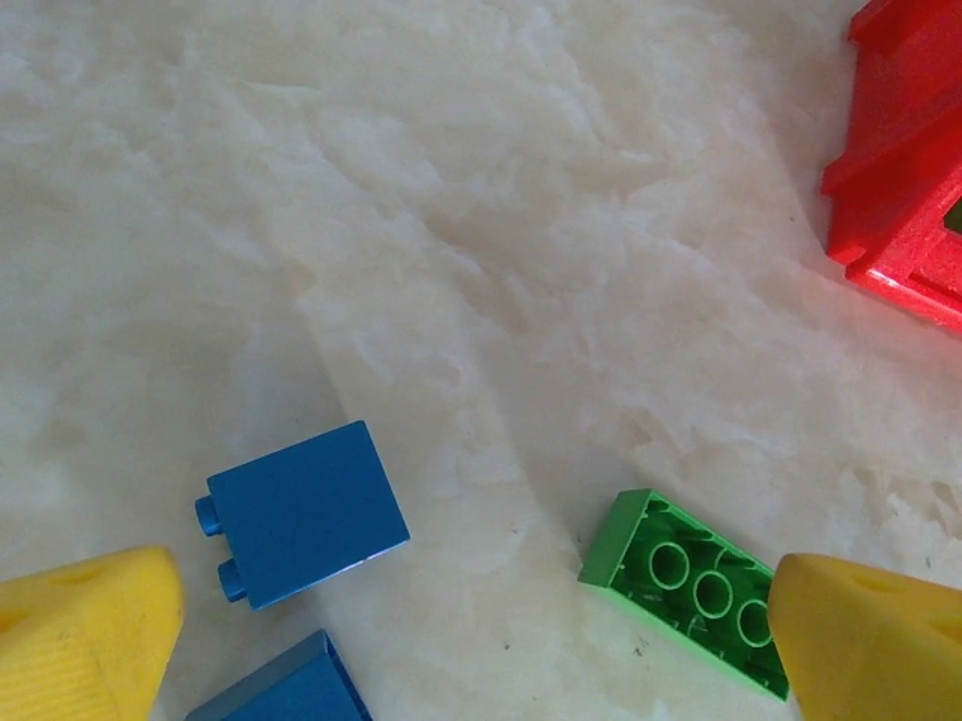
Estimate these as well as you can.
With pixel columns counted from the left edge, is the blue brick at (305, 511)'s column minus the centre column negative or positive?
Negative

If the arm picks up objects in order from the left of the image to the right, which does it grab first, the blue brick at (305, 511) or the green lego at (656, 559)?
The blue brick

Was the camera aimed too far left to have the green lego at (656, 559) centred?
Yes

